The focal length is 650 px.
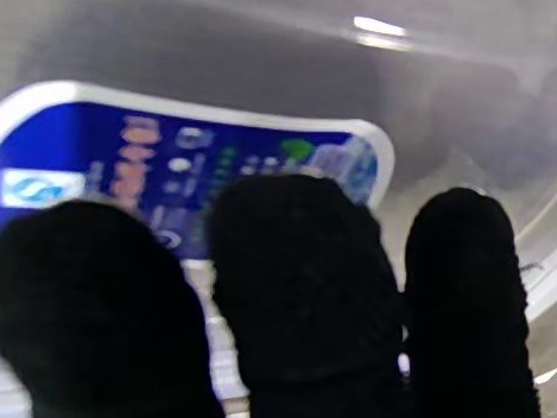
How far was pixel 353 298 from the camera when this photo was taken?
0.221ft

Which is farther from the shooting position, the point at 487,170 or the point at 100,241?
the point at 487,170

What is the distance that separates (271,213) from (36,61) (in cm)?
4.2

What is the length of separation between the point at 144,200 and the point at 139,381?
0.157 ft

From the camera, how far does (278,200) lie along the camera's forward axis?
68mm

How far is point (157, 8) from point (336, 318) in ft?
0.15

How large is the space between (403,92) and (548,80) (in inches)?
1.16

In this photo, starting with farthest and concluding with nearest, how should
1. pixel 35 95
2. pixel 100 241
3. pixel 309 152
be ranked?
pixel 309 152
pixel 35 95
pixel 100 241

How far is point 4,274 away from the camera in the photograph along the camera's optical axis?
7.0 cm

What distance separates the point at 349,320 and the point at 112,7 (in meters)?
0.05

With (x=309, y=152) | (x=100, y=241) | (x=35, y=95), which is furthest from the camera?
(x=309, y=152)

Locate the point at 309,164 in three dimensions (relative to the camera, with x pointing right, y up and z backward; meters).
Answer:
(0.006, 0.008, -0.119)

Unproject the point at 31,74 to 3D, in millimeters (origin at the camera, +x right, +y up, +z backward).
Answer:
(-29, 16, -93)

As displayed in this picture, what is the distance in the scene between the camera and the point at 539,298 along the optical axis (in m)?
0.20

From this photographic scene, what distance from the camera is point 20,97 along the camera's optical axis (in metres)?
0.10

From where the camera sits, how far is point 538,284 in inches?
7.46

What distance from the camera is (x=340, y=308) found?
6.7cm

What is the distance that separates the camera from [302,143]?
0.12 m

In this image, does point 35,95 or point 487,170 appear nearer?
point 35,95

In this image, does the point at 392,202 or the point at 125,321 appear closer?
the point at 125,321

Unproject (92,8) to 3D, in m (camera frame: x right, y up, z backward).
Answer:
(-0.021, 0.023, -0.088)

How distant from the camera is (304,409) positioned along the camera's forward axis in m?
0.07
